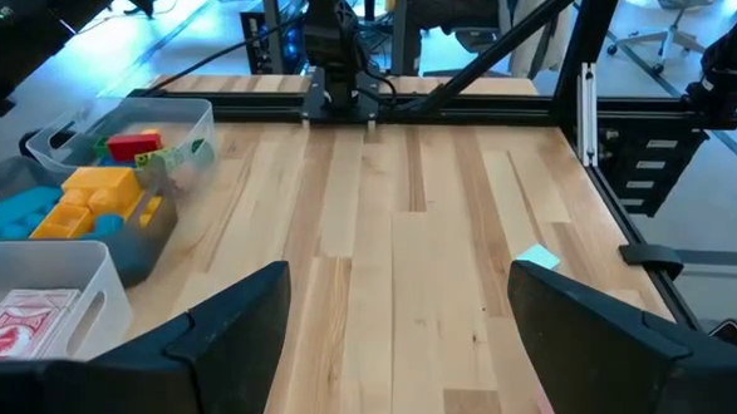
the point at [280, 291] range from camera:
9.5 centimetres
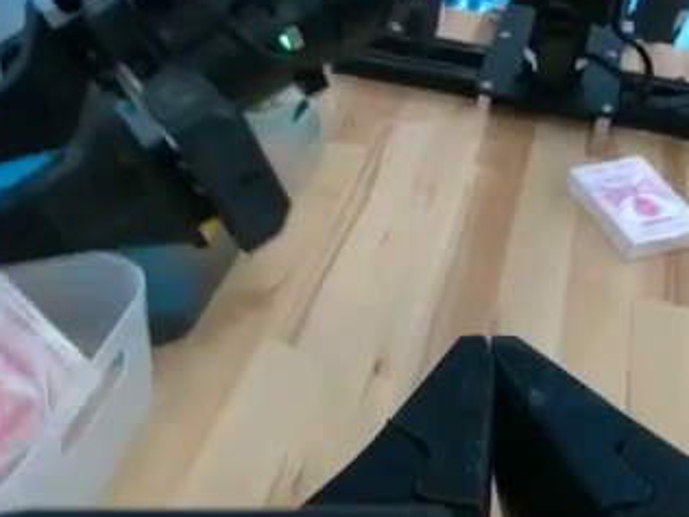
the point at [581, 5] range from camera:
55.5 centimetres
